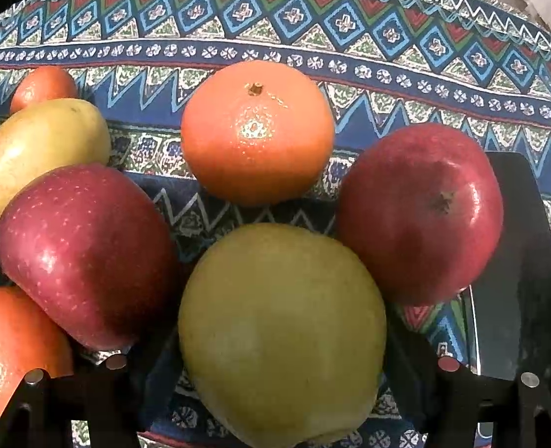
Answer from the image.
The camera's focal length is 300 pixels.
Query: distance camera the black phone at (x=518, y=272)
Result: 12.5 centimetres
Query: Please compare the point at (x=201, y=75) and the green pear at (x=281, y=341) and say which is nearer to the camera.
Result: the green pear at (x=281, y=341)
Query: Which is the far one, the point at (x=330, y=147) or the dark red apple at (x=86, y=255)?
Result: the point at (x=330, y=147)
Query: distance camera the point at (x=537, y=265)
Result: 12.4 centimetres
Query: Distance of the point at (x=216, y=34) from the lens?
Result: 17.8 centimetres
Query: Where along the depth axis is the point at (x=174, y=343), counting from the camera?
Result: 8.6 centimetres
